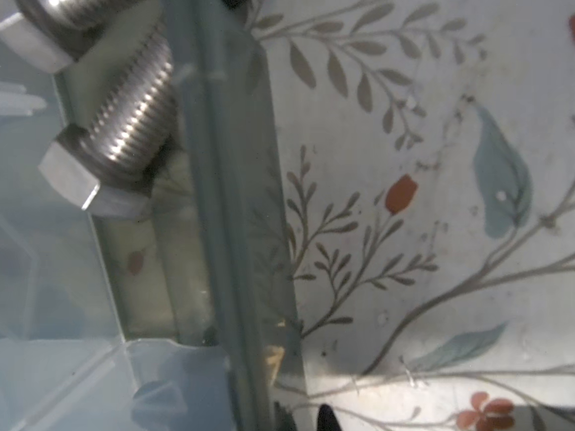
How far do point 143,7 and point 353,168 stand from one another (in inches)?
2.64

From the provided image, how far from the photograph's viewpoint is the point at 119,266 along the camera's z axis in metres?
0.110

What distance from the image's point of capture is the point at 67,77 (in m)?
0.097

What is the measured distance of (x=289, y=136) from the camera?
0.301ft

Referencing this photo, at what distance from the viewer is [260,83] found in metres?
0.086

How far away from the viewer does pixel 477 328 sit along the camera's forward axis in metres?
0.092

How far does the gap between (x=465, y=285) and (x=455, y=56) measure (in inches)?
2.17

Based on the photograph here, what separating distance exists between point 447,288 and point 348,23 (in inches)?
2.76

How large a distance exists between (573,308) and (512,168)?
0.129 ft

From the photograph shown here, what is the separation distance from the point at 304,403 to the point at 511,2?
4.56 inches

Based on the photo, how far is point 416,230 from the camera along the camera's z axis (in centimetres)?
9.0

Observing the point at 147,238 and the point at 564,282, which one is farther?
the point at 147,238

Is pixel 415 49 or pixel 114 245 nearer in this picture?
pixel 415 49

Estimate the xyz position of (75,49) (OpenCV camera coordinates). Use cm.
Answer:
(-5.2, -3.8, 8.5)

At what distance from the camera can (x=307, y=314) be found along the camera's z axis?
0.335ft

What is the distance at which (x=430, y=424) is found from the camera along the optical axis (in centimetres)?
10.2

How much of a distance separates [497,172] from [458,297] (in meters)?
0.033

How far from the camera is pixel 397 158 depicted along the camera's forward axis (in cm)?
8.7

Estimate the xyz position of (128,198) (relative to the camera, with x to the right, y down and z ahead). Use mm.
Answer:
(-39, -4, 84)

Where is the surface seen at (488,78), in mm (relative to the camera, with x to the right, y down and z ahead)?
(47, -30, 79)
